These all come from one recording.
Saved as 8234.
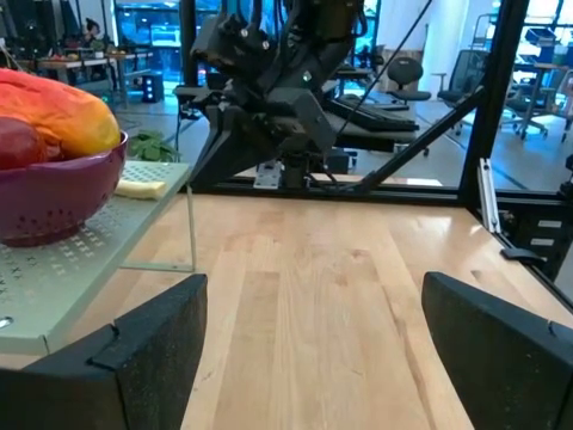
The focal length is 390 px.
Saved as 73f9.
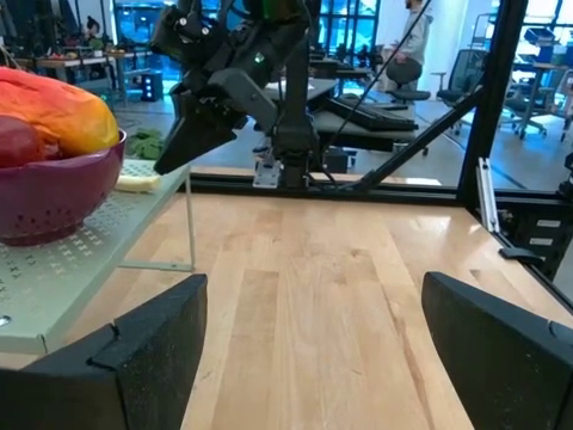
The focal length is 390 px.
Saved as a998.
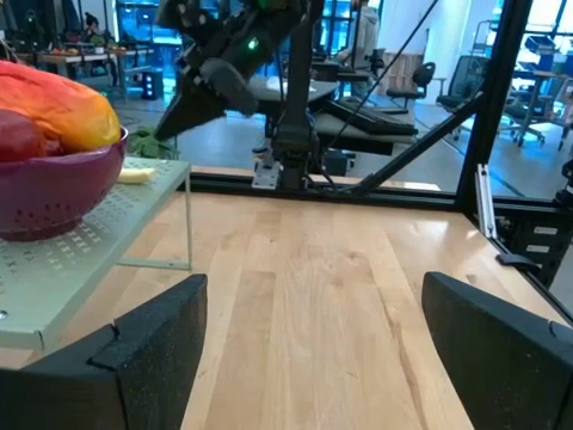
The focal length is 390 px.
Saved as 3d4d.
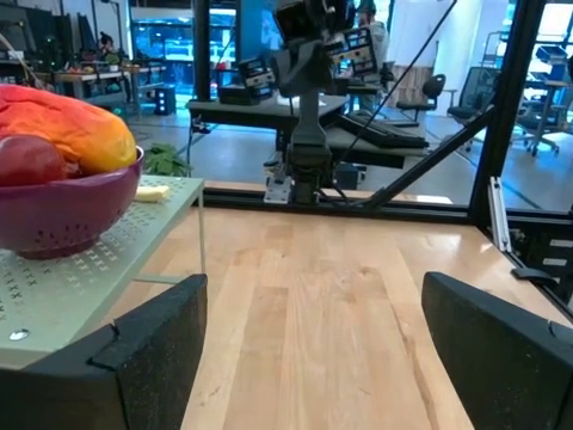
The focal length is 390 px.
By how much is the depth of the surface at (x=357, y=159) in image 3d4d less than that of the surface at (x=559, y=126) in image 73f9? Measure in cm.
350.4
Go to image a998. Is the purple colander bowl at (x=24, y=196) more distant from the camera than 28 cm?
no
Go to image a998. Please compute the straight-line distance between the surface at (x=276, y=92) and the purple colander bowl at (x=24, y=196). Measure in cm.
110.8
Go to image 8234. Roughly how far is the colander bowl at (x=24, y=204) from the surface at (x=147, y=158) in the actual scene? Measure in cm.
45.1
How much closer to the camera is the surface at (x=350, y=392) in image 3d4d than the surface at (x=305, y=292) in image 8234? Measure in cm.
12.7
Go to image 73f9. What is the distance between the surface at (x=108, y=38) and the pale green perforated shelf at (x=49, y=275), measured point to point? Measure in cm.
546.0
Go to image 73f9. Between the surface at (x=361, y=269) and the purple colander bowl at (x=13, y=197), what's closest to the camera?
purple colander bowl at (x=13, y=197)
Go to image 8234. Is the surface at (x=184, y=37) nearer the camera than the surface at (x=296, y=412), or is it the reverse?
surface at (x=296, y=412)
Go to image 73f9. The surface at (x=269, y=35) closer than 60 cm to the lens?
yes
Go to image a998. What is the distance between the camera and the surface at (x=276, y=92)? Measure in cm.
125.8
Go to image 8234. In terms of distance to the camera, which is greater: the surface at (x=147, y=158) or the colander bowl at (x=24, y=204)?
surface at (x=147, y=158)
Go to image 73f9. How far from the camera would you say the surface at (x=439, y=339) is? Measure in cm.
9.7
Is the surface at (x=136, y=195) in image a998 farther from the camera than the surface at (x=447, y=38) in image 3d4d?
no
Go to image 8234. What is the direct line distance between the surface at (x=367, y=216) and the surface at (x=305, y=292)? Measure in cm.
28.1
